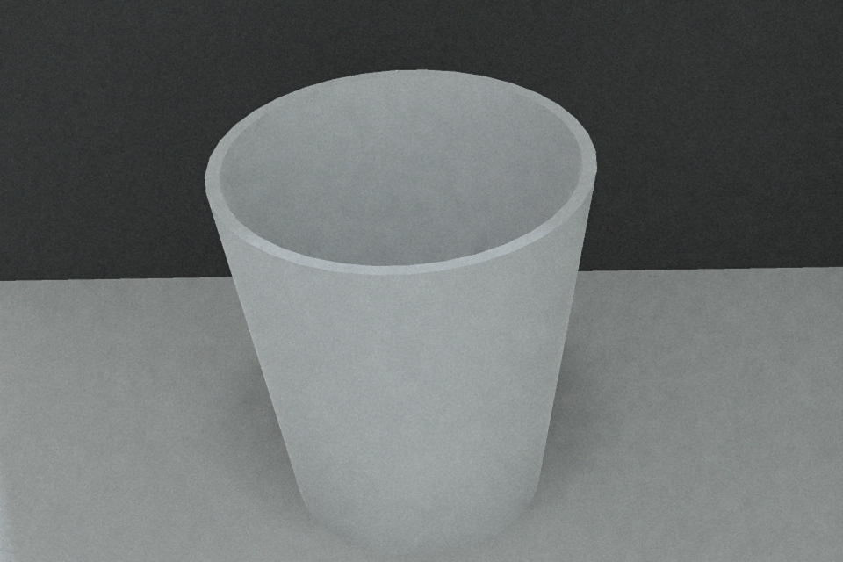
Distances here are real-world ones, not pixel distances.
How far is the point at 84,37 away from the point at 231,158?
0.091 metres

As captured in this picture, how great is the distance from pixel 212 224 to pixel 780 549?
182 mm

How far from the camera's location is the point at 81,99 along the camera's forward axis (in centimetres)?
45.6

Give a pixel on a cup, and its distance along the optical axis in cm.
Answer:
[417,348], 34.7 cm

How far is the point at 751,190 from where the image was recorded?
0.466m

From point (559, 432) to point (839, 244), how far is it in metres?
0.106

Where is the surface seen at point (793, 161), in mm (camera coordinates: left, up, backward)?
(-100, 32, -460)

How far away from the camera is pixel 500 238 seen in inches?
16.07

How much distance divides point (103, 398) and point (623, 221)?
5.85 inches

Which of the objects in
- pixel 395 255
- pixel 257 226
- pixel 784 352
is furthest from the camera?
pixel 784 352

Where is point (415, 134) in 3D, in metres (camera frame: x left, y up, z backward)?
(0.001, 0.034, -0.405)

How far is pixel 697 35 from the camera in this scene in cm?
43.9

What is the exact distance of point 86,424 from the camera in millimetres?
437

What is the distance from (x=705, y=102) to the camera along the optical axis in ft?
1.478

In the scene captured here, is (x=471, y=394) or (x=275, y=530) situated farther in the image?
(x=275, y=530)

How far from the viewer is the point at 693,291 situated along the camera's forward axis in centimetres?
47.3

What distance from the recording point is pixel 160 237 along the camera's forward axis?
481 millimetres

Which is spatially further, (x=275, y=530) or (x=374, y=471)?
(x=275, y=530)
